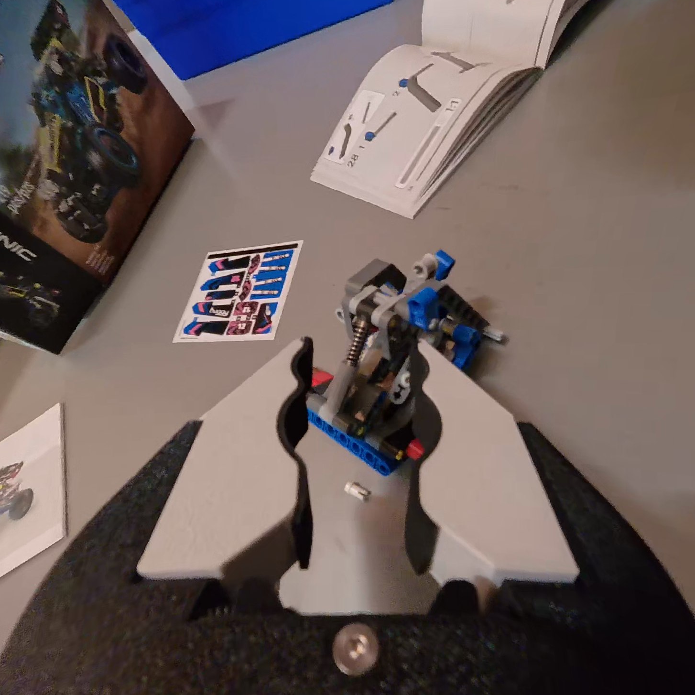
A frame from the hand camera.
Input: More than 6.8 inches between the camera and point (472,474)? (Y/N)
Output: N
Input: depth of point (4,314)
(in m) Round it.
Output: 0.28 meters
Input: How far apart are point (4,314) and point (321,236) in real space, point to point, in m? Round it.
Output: 0.23 meters
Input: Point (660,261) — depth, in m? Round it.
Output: 0.17 meters
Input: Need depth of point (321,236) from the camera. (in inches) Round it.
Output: 11 inches
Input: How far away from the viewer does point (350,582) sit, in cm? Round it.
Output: 15 centimeters
